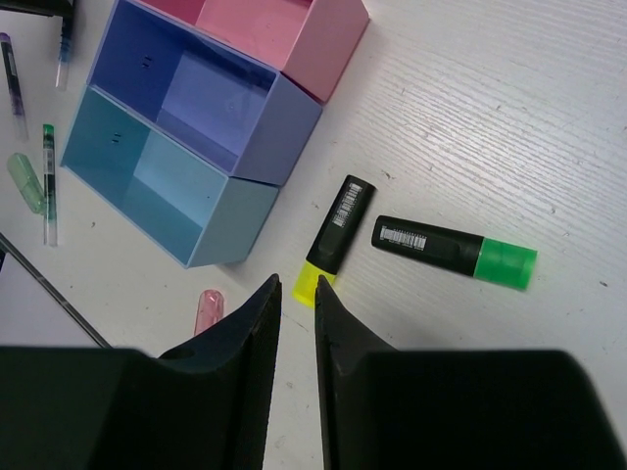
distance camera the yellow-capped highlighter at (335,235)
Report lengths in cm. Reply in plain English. In this image, the depth of the yellow-capped highlighter at (335,235) is roughly 28.6 centimeters.
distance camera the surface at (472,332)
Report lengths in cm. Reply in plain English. In this image, the depth of the surface at (472,332) is roughly 26.0 centimeters.
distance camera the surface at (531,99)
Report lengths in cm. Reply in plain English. In this image, the depth of the surface at (531,99) is roughly 24.3 centimeters.
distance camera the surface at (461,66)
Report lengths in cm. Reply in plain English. In this image, the depth of the surface at (461,66) is roughly 26.1 centimeters.
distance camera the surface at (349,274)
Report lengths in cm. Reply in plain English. In this image, the depth of the surface at (349,274) is roughly 29.6 centimeters.
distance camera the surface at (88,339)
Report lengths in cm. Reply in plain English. In this image, the depth of the surface at (88,339) is roughly 42.3 centimeters.
